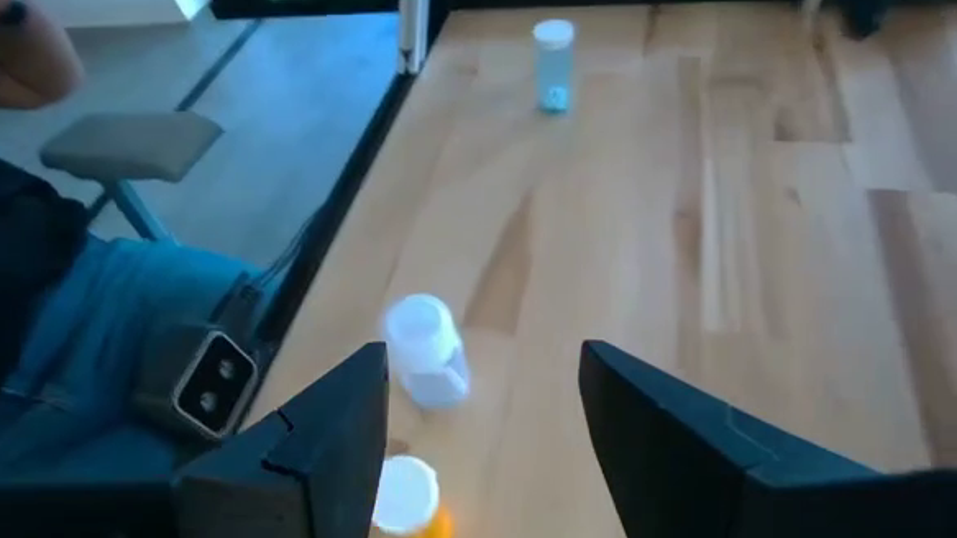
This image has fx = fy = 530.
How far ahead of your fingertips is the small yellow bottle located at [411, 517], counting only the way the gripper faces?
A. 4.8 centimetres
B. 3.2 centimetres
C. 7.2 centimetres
A
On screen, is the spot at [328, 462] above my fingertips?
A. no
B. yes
A
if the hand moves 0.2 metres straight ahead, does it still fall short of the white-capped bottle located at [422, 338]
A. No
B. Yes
A
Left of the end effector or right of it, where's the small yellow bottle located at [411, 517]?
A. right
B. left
B
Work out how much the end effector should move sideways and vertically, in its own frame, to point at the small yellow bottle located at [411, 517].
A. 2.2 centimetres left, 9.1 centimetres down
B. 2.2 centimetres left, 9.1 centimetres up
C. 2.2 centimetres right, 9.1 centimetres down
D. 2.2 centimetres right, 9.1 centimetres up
A
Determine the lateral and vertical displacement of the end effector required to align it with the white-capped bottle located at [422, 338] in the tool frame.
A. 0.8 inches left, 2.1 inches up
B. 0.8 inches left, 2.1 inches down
B
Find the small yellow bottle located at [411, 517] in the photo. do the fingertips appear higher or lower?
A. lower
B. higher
B
